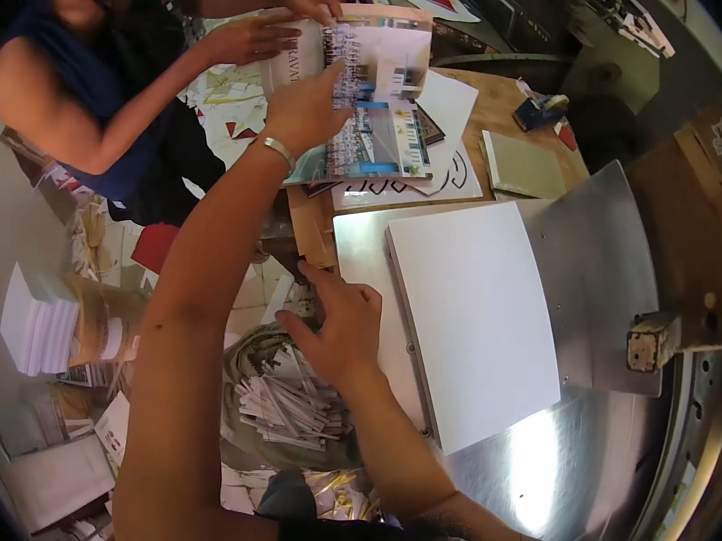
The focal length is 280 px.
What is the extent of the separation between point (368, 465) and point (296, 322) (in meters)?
0.20

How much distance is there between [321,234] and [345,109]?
0.700ft

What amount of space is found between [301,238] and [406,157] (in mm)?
231

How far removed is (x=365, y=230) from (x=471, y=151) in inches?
11.77

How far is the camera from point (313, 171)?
0.44 metres

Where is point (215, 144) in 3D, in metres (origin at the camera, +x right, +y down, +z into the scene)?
(-0.780, -0.674, 1.243)

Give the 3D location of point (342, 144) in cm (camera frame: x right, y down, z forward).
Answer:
(-3.3, -22.1, 45.5)

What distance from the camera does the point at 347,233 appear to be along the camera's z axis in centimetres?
39.0

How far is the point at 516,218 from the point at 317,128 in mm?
299

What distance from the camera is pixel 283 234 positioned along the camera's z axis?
1.645 ft

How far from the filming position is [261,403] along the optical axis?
66.2cm

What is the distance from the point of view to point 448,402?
305 millimetres

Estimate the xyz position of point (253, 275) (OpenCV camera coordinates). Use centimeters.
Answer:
(-44.9, 1.9, 111.0)

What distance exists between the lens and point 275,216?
0.50 m

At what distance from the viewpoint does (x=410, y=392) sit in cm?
38.4

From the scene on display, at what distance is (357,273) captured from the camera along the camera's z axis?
387 millimetres

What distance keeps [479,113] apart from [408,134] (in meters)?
0.20

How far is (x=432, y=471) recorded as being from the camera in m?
0.27
